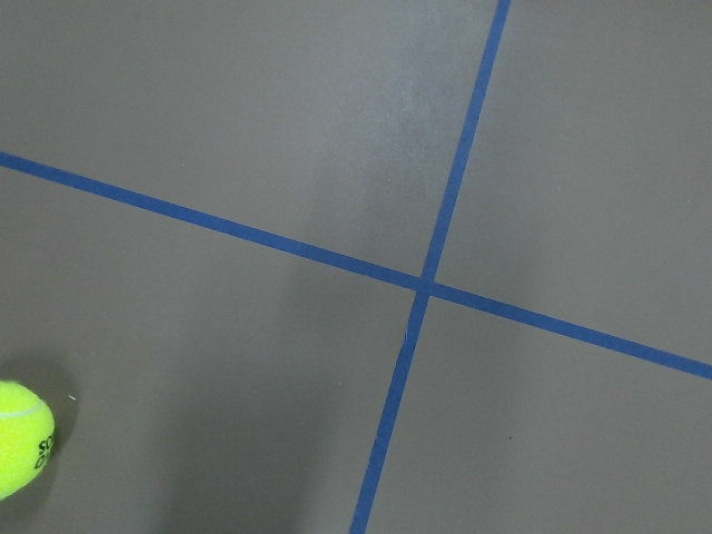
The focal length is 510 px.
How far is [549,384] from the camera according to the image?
0.36 meters

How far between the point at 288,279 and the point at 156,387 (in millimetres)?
115

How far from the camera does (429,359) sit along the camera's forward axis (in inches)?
14.17

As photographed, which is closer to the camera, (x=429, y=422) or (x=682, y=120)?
(x=429, y=422)

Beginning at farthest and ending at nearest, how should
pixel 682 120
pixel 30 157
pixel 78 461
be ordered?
pixel 682 120
pixel 30 157
pixel 78 461

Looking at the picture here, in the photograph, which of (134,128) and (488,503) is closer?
(488,503)

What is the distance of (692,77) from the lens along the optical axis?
16.41 inches

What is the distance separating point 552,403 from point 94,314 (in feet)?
1.07

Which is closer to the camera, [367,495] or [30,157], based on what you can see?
[367,495]

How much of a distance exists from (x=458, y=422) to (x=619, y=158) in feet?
0.78

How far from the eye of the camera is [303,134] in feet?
1.28

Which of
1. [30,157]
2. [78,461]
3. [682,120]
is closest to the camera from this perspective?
[78,461]

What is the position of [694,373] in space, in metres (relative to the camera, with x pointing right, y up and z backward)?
(0.243, -0.078, -0.367)

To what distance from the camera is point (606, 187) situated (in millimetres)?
393

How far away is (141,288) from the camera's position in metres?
0.36

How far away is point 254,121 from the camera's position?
1.285 ft

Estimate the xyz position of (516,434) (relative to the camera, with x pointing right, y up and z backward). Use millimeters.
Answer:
(110, -116, -352)

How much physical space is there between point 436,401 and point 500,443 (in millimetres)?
51

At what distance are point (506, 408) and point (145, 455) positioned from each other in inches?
9.67

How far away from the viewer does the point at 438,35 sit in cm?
41.4

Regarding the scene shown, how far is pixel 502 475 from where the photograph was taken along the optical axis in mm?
346

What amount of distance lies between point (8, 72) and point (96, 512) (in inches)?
12.92

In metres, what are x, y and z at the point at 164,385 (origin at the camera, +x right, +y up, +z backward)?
(-0.130, -0.082, -0.348)
